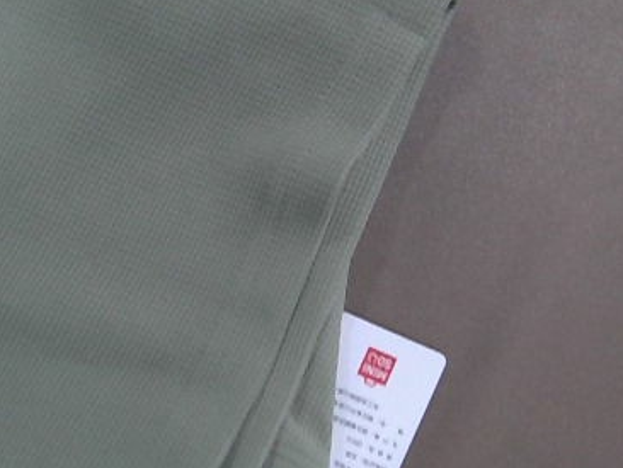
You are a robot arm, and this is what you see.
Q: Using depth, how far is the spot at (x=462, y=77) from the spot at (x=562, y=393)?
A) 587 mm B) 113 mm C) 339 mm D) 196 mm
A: B
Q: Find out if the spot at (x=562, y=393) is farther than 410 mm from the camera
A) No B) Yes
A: A
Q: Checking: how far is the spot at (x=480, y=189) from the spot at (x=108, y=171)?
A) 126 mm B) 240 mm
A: A
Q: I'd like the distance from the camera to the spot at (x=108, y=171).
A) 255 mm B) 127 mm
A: A
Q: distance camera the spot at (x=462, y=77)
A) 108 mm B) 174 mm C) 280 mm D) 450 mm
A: C
